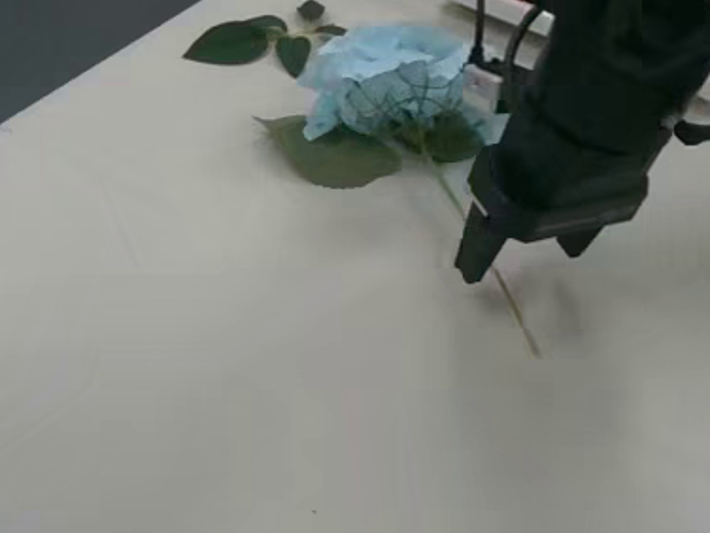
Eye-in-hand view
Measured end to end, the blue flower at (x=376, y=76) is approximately 12.0 cm.
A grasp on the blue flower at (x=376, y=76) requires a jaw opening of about 8.0 cm.
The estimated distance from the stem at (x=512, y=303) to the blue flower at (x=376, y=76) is 19.0 cm.
